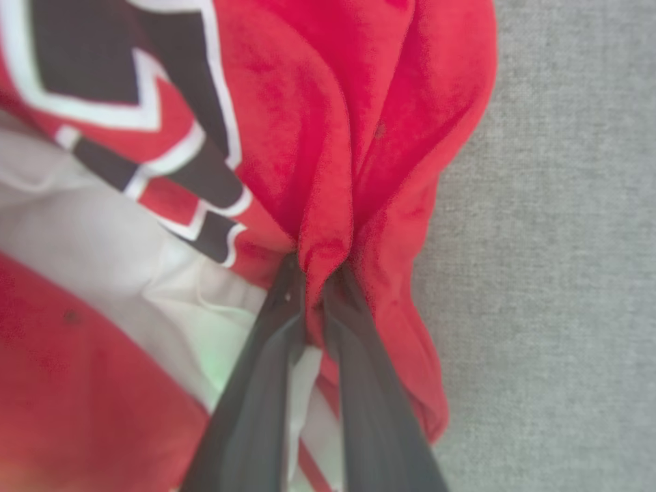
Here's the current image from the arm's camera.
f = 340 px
Depth estimate for the spot at pixel column 648, row 52, please. 71 mm.
Camera-to-spot at pixel column 592, row 391 range? 90 mm.
What depth does the camera see the spot at pixel column 488, row 297 at? 87 mm.
distance from the spot at pixel column 592, row 391 to the spot at pixel column 488, row 297? 42 mm.
Work out how far the spot at pixel column 618, row 201 is from the camera's viewpoint. 79 mm.
Distance of the spot at pixel column 592, row 244 from camera < 35 mm? Write 1 for yes and 0 for no. 0
